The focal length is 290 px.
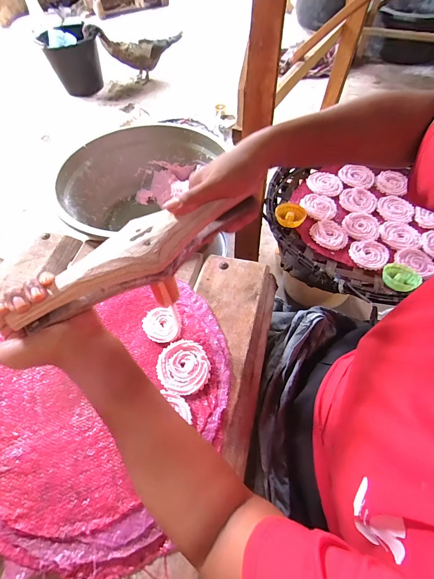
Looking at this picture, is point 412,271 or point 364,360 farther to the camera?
point 412,271

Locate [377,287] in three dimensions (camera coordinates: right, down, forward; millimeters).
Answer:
(294, -2, 533)

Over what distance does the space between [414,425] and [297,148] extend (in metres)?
0.304

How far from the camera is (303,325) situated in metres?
0.484

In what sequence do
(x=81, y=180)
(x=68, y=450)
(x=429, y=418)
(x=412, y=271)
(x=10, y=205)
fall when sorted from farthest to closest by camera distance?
(x=10, y=205) > (x=81, y=180) > (x=412, y=271) > (x=68, y=450) > (x=429, y=418)

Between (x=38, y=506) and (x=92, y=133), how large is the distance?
1620 mm

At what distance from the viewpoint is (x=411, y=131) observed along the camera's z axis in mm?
337

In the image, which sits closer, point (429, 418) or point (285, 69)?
point (429, 418)

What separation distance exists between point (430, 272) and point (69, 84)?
2.005 metres

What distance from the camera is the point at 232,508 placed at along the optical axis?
10.17 inches

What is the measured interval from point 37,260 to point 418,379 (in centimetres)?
63.0

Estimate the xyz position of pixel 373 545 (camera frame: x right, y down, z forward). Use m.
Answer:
(0.132, 0.216, 0.244)

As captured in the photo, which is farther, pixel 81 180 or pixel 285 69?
pixel 285 69

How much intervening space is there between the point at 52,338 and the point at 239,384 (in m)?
0.257

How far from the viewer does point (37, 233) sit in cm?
104.6

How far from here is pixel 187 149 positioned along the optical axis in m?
0.797

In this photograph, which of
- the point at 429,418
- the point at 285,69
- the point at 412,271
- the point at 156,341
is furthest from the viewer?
the point at 285,69

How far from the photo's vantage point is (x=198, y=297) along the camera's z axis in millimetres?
505

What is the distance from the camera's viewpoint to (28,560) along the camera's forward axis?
1.007ft

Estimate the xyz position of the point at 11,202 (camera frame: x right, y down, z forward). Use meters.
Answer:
(-0.813, -0.342, 1.137)

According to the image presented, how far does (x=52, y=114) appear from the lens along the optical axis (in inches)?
61.38

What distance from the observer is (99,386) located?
0.902 ft

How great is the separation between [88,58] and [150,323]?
1.839 metres
